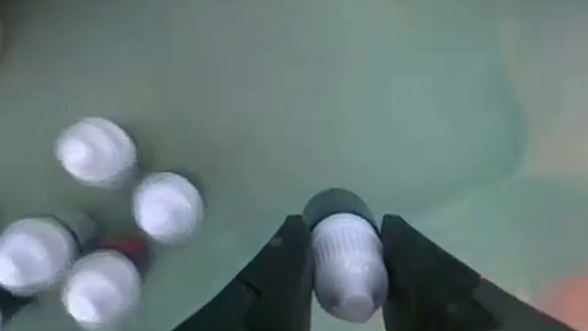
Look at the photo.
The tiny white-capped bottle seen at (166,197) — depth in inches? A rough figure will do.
5 inches
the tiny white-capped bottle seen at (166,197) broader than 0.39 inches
Yes
